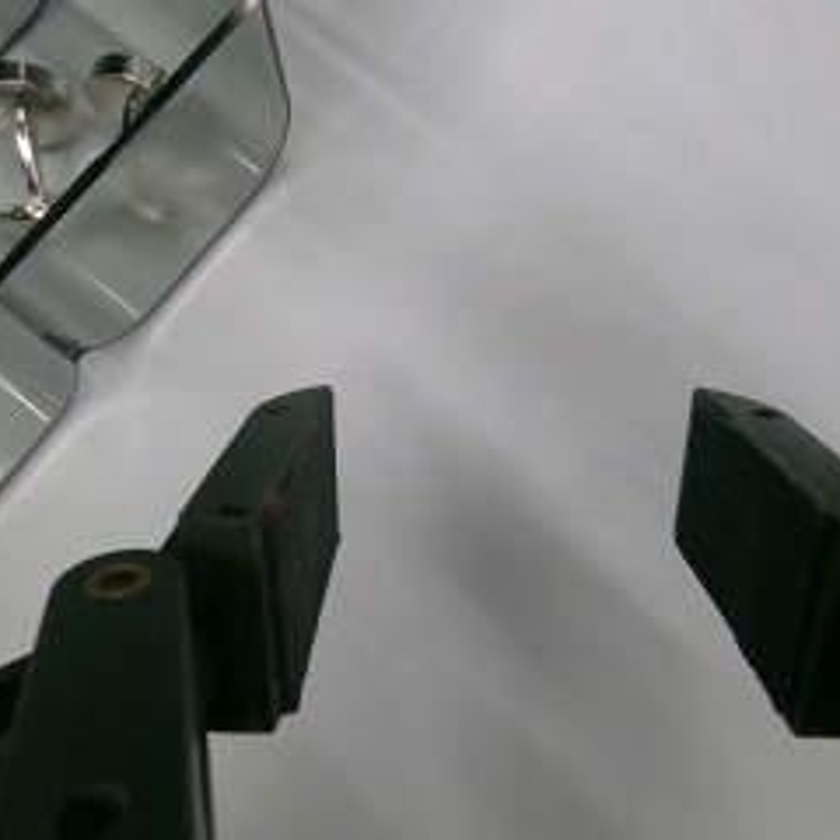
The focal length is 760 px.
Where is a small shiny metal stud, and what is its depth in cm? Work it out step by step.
Position in the image: (127, 78)
Endpoints: (99, 111), (139, 58)
Size in pixels = √((139 − 99)² + (111 − 58)²) = 66 px
Actual size ≈ 1.4 cm
Depth = focal length × actual size ÷ size in pixels = 760 × 1.4 ÷ 66 = 16.1 cm
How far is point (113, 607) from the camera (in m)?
0.064
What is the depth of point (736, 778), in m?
0.139
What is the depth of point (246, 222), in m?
0.151
